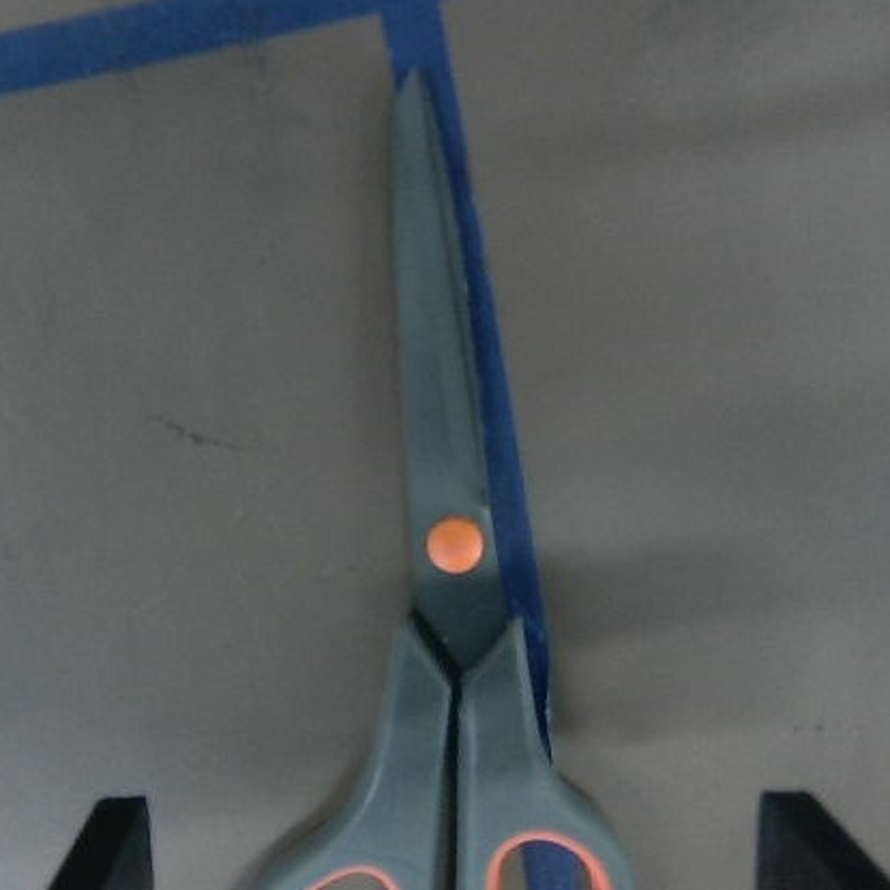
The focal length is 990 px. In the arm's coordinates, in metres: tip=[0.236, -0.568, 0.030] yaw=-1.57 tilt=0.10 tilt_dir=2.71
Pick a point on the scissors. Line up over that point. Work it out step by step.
Scissors: at (462, 650)
Going straight down, the gripper lands at: (442, 744)
Error right in the picture ≈ 0.004 m
Error up in the picture ≈ 0.018 m
Picture right, in the arm's axes = (cos(yaw), sin(yaw)) = (cos(-1.57), sin(-1.57)) = (0.001, -1.000)
Picture up, in the arm's axes = (-sin(yaw), cos(yaw)) = (1.000, 0.001)
Move = error right × picture right + error up × picture up = 0.004 × (0.001, -1.000) + 0.018 × (1.000, 0.001) = (0.018, -0.004) m
Target = tip + move = (0.236, -0.568) + (0.018, -0.004) = (0.254, -0.572) m
Distance to move = √(0.018² + (-0.004)²) = 0.018 m
Already lined up (within 0.02 m)? 0.018 < 0.02, so yes
